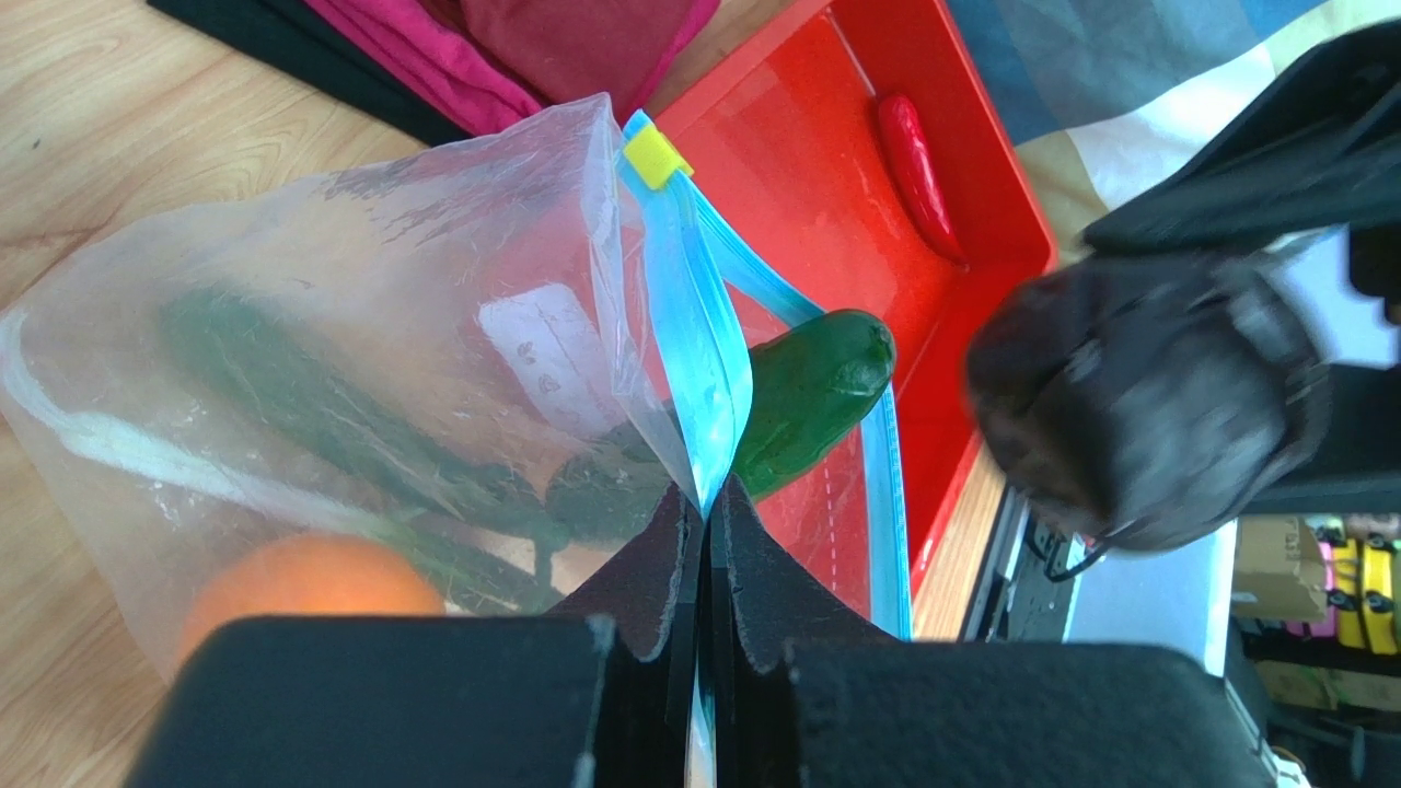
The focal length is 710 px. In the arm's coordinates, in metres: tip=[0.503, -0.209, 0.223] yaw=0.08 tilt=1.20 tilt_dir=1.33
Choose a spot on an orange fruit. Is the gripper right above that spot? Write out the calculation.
Orange fruit: at (305, 582)
Where the gripper would land: (410, 518)
Offset right in the image ≈ -0.047 m
Offset up in the image ≈ -0.024 m
Image right, in the arm's axes = (cos(yaw), sin(yaw)) = (cos(0.08), sin(0.08)) = (0.997, 0.080)
Image up, in the arm's axes = (-sin(yaw), cos(yaw)) = (-0.080, 0.997)
Move = offset right × image right + offset up × image up = -0.047 × (0.997, 0.080) + (-0.024) × (-0.080, 0.997) = (-0.045, -0.028) m
New position = tip + move = (0.503, -0.209) + (-0.045, -0.028) = (0.458, -0.237) m
Length of the move = √((-0.045)² + (-0.028)²) = 0.053 m
Lined up (within 0.02 m)? 0.053 ≥ 0.02, so no
